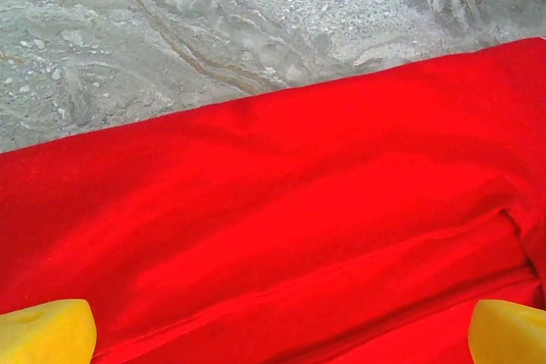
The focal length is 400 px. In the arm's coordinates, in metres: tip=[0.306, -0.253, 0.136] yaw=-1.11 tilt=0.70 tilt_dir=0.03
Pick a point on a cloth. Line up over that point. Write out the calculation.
Cloth: pixel (301, 234)
Going straight down, the gripper lands at: (206, 282)
Gap right in the picture ≈ 0.050 m
Gap up in the picture ≈ 0.023 m
Picture right, in the arm's axes = (cos(yaw), sin(yaw)) = (cos(-1.11), sin(-1.11)) = (0.445, -0.896)
Picture up, in the arm's axes = (-sin(yaw), cos(yaw)) = (0.896, 0.445)
Move = gap right × picture right + gap up × picture up = 0.050 × (0.445, -0.896) + 0.023 × (0.896, 0.445) = (0.043, -0.035) m
Target = tip + move = (0.306, -0.253) + (0.043, -0.035) = (0.349, -0.288) m
Length of the move = √(0.043² + (-0.035)²) = 0.055 m
Lined up before the move (within 0.02 m)? 0.055 ≥ 0.02, so no
